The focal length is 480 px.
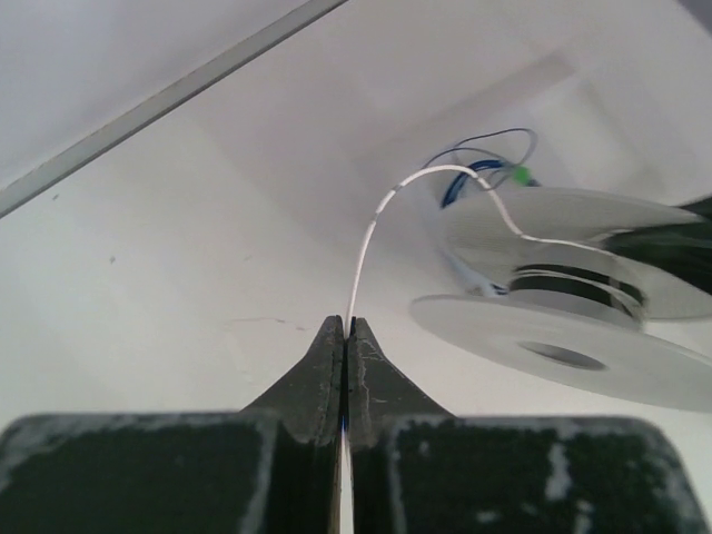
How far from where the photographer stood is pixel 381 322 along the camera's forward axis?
19.04 inches

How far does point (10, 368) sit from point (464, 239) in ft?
1.36

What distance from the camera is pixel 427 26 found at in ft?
1.87

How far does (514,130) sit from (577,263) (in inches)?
12.65

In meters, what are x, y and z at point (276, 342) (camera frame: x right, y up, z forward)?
(-0.078, -0.073, 0.465)

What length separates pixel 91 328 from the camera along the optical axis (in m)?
0.44

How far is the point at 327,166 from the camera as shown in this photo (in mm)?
513

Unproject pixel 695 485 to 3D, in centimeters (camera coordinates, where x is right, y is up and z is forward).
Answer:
(35.2, -22.6, 49.3)

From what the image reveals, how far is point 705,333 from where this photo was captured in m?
0.53

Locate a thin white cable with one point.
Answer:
(367, 239)

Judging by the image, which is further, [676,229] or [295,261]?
[295,261]

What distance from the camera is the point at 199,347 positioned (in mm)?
454

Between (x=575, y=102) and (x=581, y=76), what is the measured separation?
0.04 metres

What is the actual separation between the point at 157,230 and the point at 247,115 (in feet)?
0.51

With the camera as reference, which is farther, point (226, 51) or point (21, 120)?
point (226, 51)

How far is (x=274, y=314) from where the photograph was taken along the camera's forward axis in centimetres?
47.1

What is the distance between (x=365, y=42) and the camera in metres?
0.55

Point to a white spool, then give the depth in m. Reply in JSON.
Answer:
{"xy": [590, 356], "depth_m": 0.270}

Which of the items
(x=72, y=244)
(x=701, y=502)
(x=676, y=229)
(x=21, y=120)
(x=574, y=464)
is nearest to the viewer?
(x=574, y=464)
